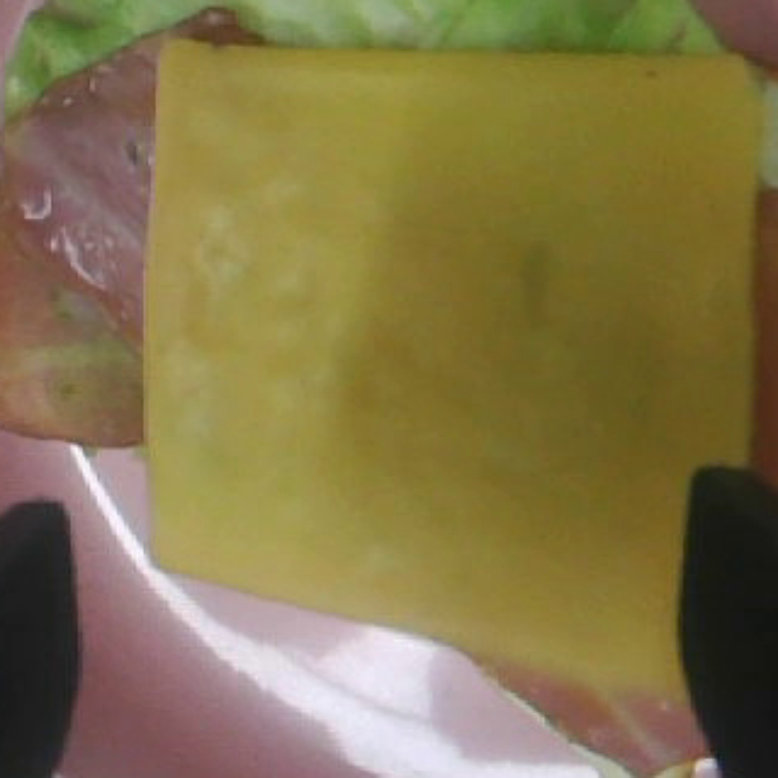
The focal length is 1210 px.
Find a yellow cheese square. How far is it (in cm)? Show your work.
Pixel: (448, 327)
Opposite edges: (143, 355), (748, 377)
Size in the image = √((748 − 143)² + (377 − 355)²) = 605 px
Actual size ≈ 8.4 cm
Depth = focal length × actual size / size in the image = 1210 × 8.4 / 605 = 16.8 cm
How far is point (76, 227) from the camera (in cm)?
18.6
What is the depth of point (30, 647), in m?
0.101
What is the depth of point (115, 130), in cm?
18.5
